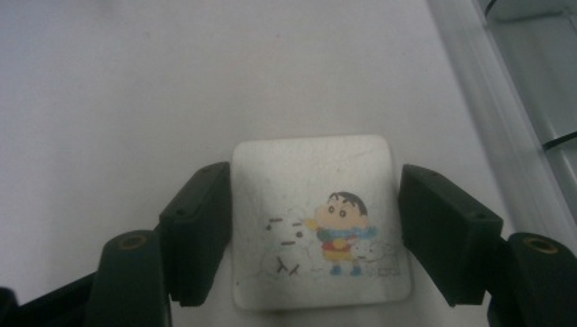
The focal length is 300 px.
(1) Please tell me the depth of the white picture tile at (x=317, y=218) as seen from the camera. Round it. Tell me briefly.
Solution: The camera sees the white picture tile at (x=317, y=218) at a depth of 9 centimetres.
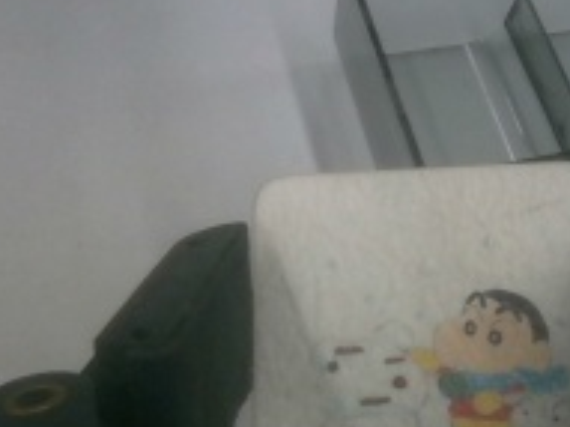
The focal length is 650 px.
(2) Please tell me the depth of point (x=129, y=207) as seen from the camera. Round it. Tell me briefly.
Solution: The camera sees point (x=129, y=207) at a depth of 19 centimetres.
